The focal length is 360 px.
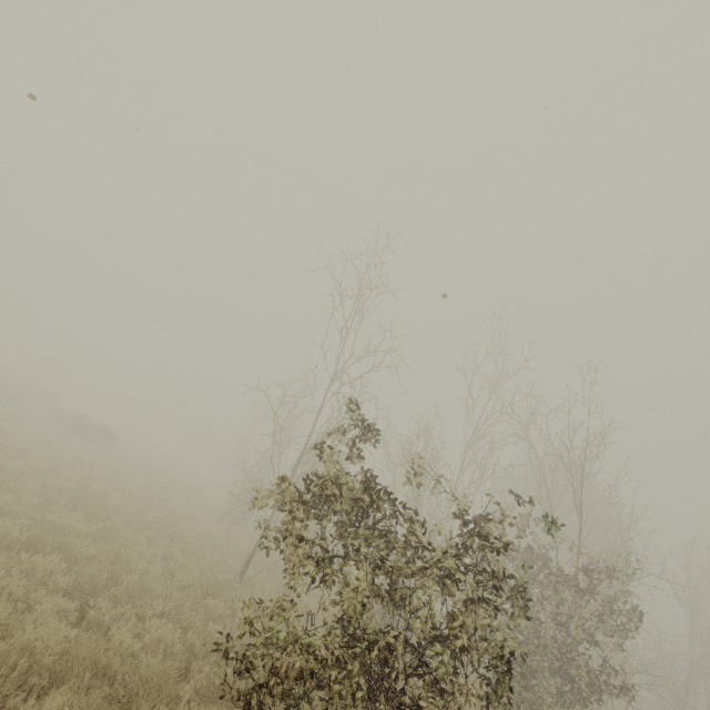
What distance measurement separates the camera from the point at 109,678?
529 centimetres

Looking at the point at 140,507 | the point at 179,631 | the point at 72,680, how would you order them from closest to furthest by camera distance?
the point at 72,680
the point at 179,631
the point at 140,507

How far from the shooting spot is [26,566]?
6324 millimetres

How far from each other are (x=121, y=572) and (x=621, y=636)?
41.2ft

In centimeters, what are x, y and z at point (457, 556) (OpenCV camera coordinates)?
(137, 269, 475)

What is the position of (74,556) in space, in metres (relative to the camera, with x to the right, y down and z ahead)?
(-6.13, 4.40, 7.77)

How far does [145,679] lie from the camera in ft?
17.4

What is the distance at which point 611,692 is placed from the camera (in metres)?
8.95

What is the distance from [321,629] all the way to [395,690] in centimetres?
110

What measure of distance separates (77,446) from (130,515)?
11.6 m

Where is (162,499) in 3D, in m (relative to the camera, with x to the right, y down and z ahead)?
(-9.17, 6.90, 16.92)

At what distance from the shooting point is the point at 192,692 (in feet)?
18.0

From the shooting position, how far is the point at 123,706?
4953 millimetres

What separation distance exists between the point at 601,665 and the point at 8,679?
12.8 meters

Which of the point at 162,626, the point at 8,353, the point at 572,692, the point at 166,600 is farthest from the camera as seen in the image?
the point at 8,353

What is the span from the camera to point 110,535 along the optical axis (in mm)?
9453

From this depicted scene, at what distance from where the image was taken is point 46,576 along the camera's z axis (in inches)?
252

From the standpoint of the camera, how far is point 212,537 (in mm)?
13898

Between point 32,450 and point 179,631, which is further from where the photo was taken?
point 32,450

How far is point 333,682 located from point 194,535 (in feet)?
39.1

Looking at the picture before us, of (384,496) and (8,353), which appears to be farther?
(8,353)
